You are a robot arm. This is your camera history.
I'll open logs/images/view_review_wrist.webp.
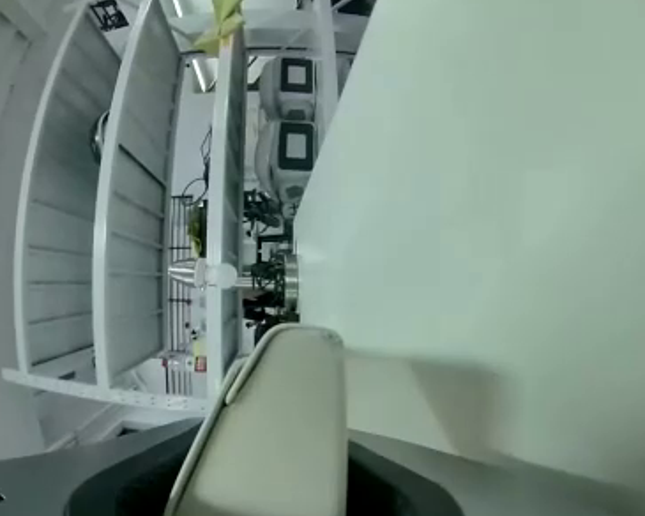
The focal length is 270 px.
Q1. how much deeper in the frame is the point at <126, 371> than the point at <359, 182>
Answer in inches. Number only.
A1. 24.8

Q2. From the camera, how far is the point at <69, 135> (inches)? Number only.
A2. 35.4

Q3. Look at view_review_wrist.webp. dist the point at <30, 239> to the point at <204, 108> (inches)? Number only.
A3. 137.3

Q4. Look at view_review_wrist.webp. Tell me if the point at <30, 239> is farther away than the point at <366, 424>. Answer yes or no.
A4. Yes.

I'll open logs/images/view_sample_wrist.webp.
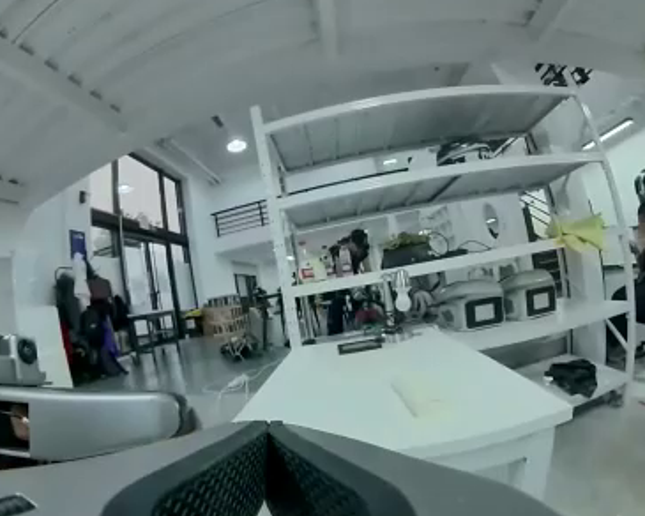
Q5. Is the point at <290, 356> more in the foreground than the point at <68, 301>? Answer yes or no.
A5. Yes.

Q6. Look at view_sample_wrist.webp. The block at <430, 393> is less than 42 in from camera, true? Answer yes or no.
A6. Yes.

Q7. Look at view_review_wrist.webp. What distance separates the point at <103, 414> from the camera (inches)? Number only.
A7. 159.3

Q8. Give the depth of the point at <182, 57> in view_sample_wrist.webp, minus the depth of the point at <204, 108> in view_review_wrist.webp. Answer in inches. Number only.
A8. -71.7

